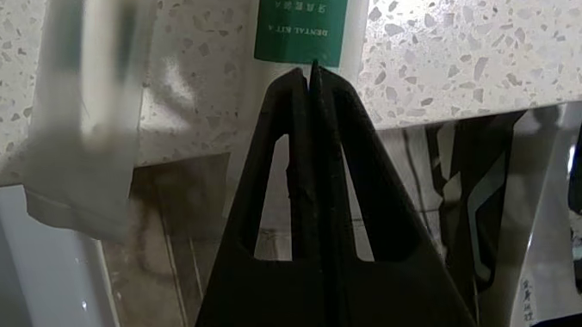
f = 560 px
**How far from the camera would you say the spot at column 83, row 275 is, in cm?**
50.0 cm

**From this vantage point, how far off is the spot at column 349, row 34, in cm?**
17.4 cm

**Please estimate how far the spot at column 143, row 281 lies from the spot at column 530, row 80. Report lengths in cm.**
44.6 cm

**Which of these two is further from the camera: the spot at column 564, row 193, the spot at column 143, row 281?**
the spot at column 564, row 193

**If I'm looking through this camera, how far away is the spot at column 157, row 120, in cm?**
19.4 cm

**The spot at column 101, row 100 is how far from the camera, in cm?**
18.5 cm

**Work out how far the spot at column 530, row 80 is from the camera's viewpoint. Report lengths in cm.**
18.5 cm

**If you measured straight from the spot at column 101, row 100 to the spot at column 564, row 193 with a ruler, what would you get, in cm?**
79.9 cm

